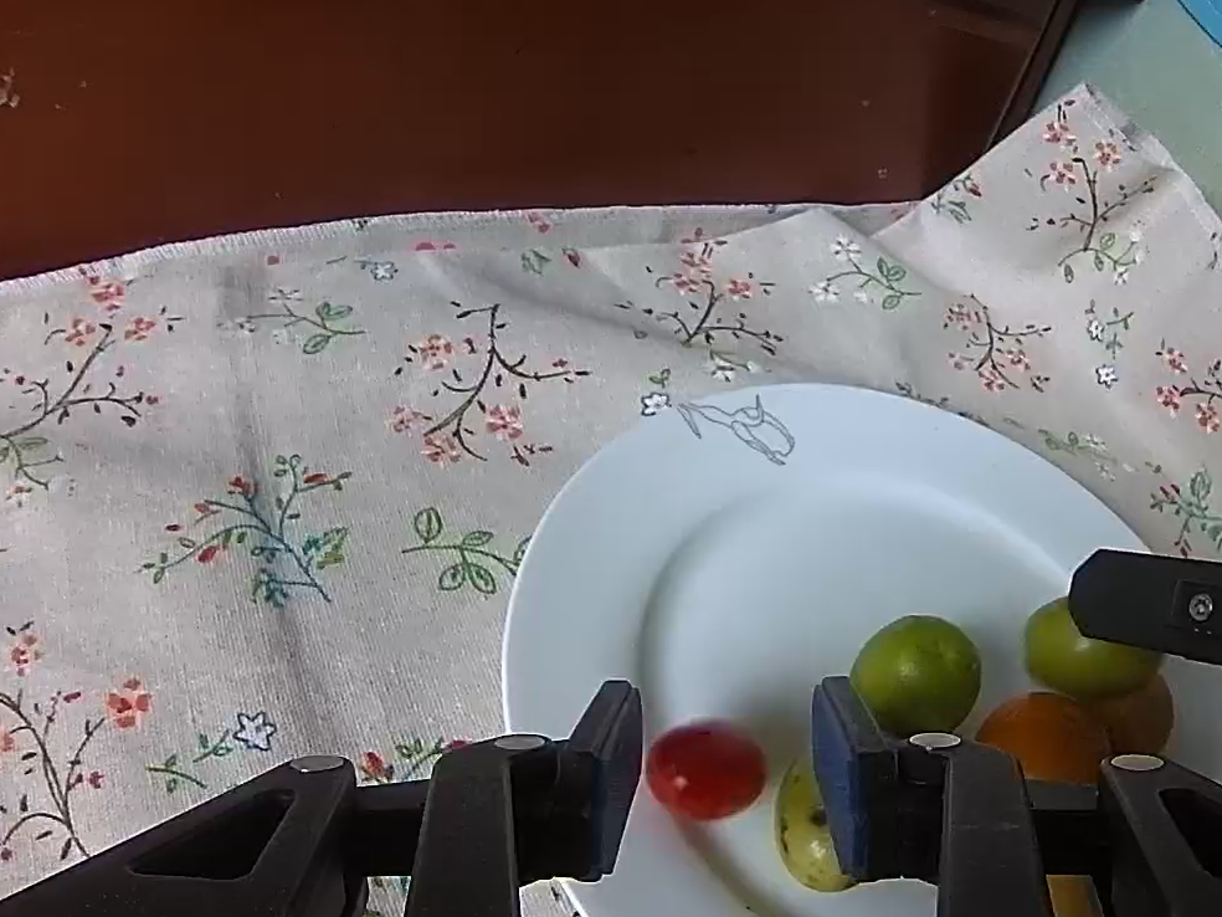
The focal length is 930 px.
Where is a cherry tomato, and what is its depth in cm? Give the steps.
Pixel: (706, 768)
Edge pixels: (706, 722), (706, 819)
Span in the image = 819 − 722 = 97 px
True span ≈ 2.0 cm
Distance from the camera = focal length × true span ÷ span in the image = 930 × 2.0 ÷ 97 = 19.2 cm
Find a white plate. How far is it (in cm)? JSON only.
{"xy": [719, 561], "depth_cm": 23.6}
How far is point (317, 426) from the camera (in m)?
0.232
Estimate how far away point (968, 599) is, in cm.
25.5
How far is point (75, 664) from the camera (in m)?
0.167
